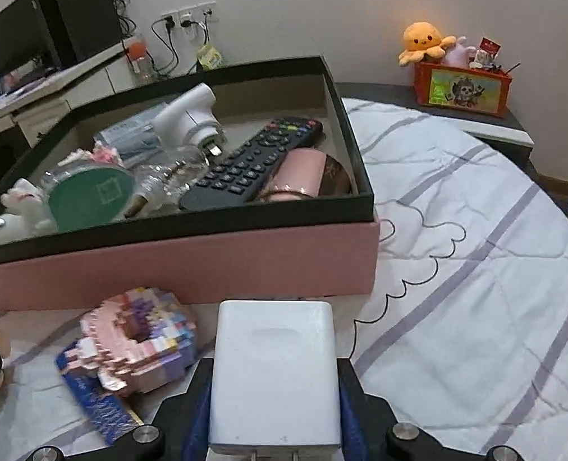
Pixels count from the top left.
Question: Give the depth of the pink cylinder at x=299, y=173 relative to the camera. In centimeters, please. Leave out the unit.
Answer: 17.4

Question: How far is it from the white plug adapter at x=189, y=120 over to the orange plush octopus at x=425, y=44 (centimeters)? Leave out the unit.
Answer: 102.0

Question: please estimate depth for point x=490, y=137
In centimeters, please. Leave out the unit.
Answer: 90.9

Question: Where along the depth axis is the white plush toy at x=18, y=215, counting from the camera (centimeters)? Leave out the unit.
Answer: 20.5

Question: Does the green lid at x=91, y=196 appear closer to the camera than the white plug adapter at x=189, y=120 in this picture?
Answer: Yep

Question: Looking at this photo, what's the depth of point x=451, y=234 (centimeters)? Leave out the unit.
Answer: 18.9

